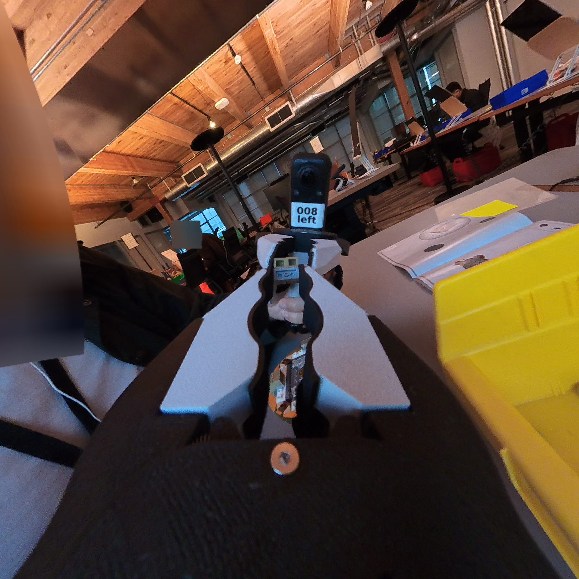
<question>distance camera point (485, 162)
Tell me briefly.</question>
<answer>About 3.063 m.</answer>
<question>How far away does point (531, 197) sit from the point where this was shot? Tell me briefly.</question>
<answer>It's about 0.411 m away.</answer>
<question>Estimate how far from the lens point (164, 2) is. Tell me briefly.</question>
<answer>I'd estimate 2.321 m.</answer>
